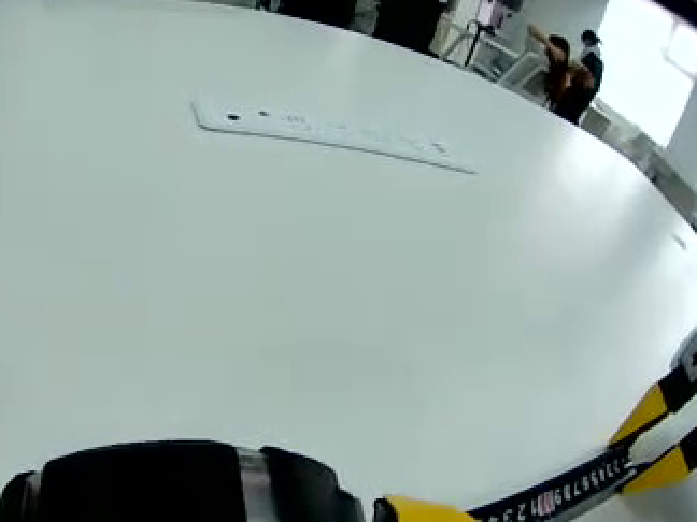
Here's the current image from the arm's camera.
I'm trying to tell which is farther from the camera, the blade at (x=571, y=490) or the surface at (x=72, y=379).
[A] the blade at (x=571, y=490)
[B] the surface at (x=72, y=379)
[A]
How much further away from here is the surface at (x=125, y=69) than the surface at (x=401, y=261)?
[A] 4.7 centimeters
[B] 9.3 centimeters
[B]
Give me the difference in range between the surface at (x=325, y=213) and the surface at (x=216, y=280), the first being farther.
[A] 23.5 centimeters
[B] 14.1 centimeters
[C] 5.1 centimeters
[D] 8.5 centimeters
[D]
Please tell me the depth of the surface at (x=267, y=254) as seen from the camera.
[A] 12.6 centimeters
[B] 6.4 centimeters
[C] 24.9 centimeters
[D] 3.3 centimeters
[C]
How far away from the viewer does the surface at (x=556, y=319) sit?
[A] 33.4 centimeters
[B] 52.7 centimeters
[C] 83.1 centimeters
[A]
